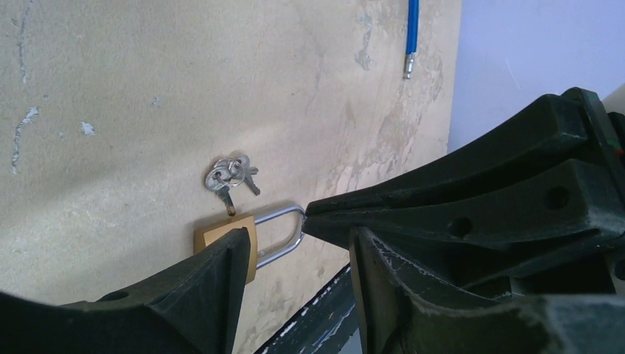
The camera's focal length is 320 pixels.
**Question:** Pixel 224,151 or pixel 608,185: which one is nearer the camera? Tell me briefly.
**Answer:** Pixel 224,151 and pixel 608,185 differ in depth, and the closer of them is pixel 608,185.

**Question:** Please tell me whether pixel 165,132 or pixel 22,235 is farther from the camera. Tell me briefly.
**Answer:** Of pixel 165,132 and pixel 22,235, the camera is farther from pixel 165,132.

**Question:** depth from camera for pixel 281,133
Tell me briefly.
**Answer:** Measured from the camera, pixel 281,133 is 26.6 centimetres away.

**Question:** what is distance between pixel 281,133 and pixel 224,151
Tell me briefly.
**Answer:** distance from pixel 281,133 to pixel 224,151 is roughly 5.7 centimetres

